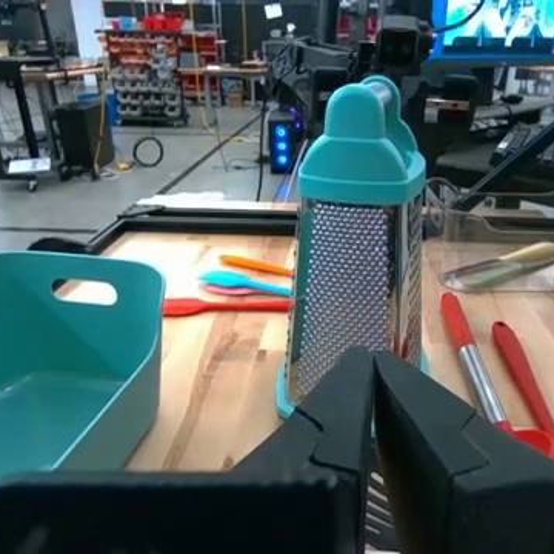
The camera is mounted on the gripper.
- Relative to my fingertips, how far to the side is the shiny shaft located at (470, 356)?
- Roughly 4.7 inches right for the shiny shaft located at (470, 356).
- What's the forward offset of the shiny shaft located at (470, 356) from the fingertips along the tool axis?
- Around 12.1 inches to go.
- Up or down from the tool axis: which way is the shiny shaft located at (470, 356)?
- In the gripper's frame, pointing straight at the shiny shaft located at (470, 356) requires the gripper to move down.
